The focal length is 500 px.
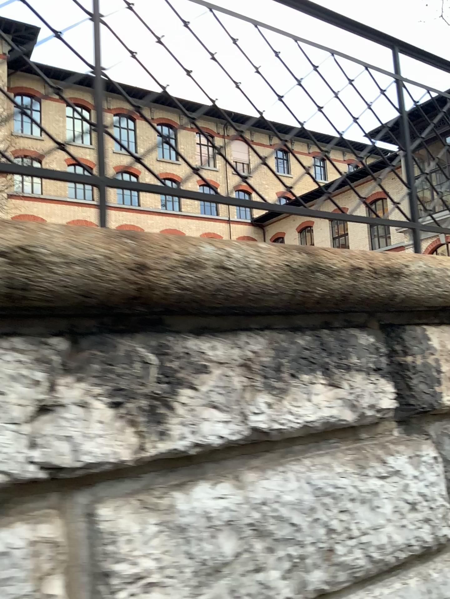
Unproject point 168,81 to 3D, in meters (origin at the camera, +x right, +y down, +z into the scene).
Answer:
(-0.17, -0.65, 1.54)

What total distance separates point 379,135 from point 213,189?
86cm

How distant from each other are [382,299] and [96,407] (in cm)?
108

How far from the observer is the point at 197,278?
1.26 metres

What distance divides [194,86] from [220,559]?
1.38 metres

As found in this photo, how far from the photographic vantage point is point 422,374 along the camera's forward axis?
1840 mm

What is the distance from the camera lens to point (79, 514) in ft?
3.84

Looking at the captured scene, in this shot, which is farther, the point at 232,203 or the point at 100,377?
the point at 232,203

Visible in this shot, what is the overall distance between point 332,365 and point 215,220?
1.95ft

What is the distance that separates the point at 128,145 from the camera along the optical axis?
56.2 inches

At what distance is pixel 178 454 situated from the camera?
134cm

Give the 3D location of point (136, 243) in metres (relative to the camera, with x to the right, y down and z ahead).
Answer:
(-0.21, -0.12, 1.19)

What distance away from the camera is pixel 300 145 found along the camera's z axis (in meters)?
1.81

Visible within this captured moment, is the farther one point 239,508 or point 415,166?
point 415,166

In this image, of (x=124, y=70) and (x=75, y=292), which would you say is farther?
(x=124, y=70)

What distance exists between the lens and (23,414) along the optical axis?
3.57 ft

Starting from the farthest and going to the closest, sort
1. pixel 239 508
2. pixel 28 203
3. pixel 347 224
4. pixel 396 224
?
pixel 396 224 > pixel 347 224 > pixel 239 508 > pixel 28 203

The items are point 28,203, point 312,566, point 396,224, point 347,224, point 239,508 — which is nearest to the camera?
point 28,203

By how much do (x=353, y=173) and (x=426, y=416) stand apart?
0.96 meters

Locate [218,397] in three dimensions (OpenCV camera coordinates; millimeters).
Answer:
(-16, 283, 1345)

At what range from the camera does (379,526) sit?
1560mm

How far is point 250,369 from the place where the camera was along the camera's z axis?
4.69 feet

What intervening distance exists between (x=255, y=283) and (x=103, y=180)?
0.50 meters
